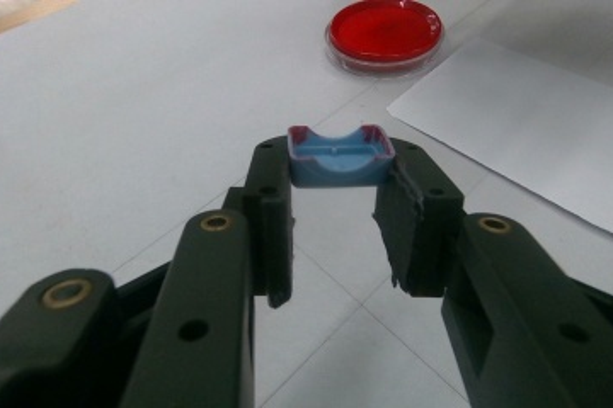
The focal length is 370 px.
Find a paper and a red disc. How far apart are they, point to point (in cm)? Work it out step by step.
Paper: pixel (571, 136), depth ≈ 19.3 cm
Red disc: pixel (383, 29), depth ≈ 24.8 cm
Offset across the image ≈ 12.0 cm
Depth offset = 24.8 − 19.3 = 5.5 cm
Distance = √(offset across the image² + depth offset²) = √(12.0² + 5.5²) = 13.2 cm
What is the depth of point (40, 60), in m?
0.28
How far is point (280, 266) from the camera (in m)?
0.09
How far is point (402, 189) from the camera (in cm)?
9.4
